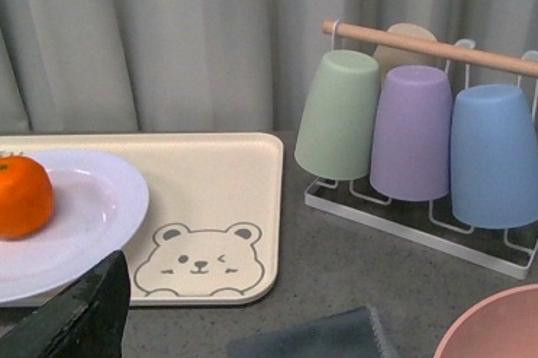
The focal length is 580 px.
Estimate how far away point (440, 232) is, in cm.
56.2
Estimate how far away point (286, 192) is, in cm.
63.9
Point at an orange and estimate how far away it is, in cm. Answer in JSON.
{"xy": [9, 193], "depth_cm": 53.2}
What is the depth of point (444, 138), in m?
0.505
